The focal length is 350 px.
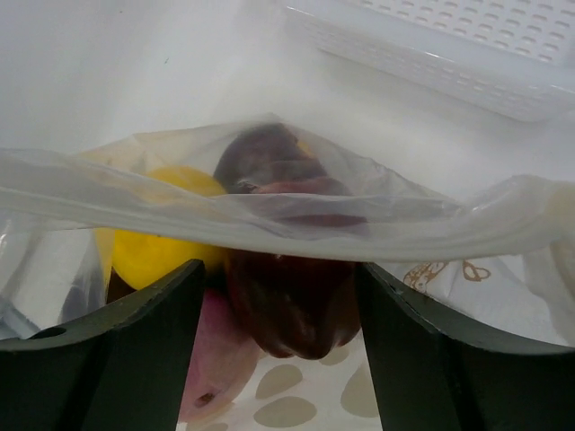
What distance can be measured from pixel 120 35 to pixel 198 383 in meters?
0.348

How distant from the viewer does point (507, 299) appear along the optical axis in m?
0.232

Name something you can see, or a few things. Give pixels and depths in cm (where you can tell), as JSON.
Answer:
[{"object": "dark red apple", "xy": [287, 310], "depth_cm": 15.0}, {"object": "yellow pear", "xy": [153, 242]}]

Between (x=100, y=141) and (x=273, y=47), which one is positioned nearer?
(x=273, y=47)

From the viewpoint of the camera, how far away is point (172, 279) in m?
0.115

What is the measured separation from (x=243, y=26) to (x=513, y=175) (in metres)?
0.259

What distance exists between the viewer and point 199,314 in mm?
141

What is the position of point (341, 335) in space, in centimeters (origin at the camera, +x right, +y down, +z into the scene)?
(2.5, 5.3, 15.8)

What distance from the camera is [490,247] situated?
237 millimetres

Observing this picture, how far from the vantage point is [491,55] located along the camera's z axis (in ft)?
0.546

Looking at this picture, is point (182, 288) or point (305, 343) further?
point (305, 343)

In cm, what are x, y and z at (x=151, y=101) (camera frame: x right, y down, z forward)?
(-12.8, -11.0, 32.9)

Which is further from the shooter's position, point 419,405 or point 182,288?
point 182,288

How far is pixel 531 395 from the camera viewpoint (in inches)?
1.97

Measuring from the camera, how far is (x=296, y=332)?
148mm

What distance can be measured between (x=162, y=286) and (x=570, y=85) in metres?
0.189

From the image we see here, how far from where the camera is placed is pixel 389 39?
179mm

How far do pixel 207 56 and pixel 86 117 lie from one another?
0.136 metres
